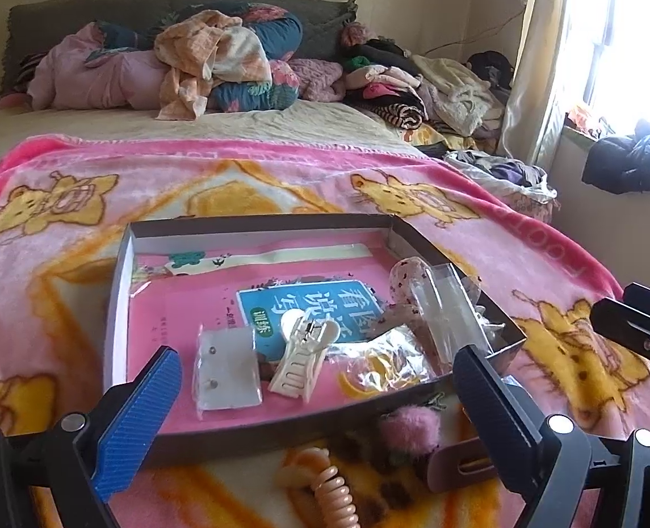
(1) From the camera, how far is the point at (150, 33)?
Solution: The estimated depth of the point at (150, 33) from the camera is 1237 mm.
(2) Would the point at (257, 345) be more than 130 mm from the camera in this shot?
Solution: Yes
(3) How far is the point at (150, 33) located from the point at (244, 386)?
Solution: The actual distance between the point at (150, 33) and the point at (244, 386) is close to 1739 mm.
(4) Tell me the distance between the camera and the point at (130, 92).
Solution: The camera depth at the point at (130, 92) is 954 mm.
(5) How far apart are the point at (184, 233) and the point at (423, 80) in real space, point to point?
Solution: The distance of the point at (184, 233) from the point at (423, 80) is about 1734 mm.
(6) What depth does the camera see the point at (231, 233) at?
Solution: Seen from the camera, the point at (231, 233) lies at a depth of 348 mm.
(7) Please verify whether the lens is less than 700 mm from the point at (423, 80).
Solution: No
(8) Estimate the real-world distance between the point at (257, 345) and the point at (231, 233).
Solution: Going straight from the point at (257, 345) to the point at (231, 233) covers 140 mm.
